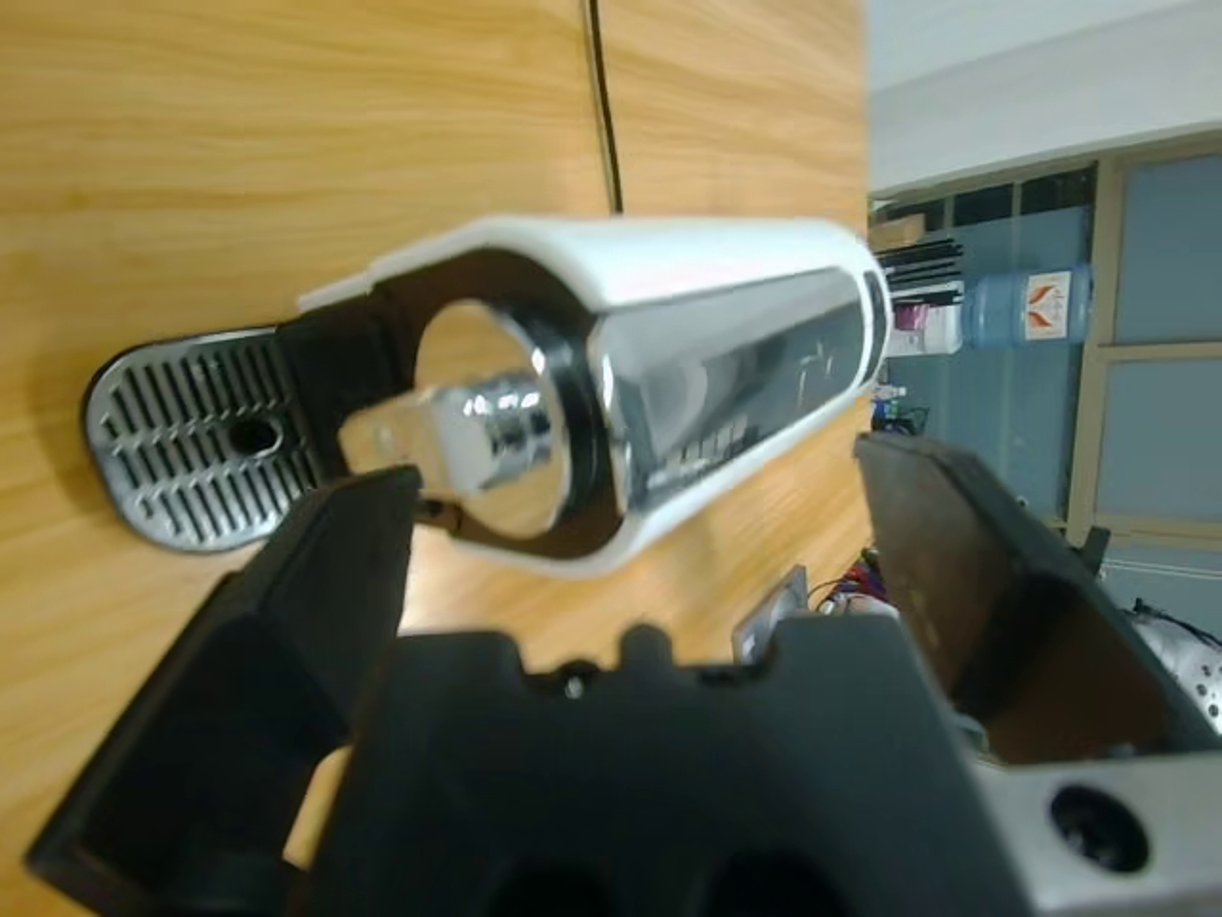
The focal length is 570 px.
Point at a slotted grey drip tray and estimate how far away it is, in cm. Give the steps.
Position in the image: (205, 459)
Edges: (166, 342), (234, 547)
Size in pixels = sqrt((234 - 166)**2 + (547 - 342)**2) = 216 px
Real size ~ 8.4 cm
Depth = focal length * real size / size in pixels = 570 * 8.4 / 216 = 22.2 cm
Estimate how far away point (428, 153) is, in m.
0.313
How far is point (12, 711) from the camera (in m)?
0.204
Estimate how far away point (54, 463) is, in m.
0.209
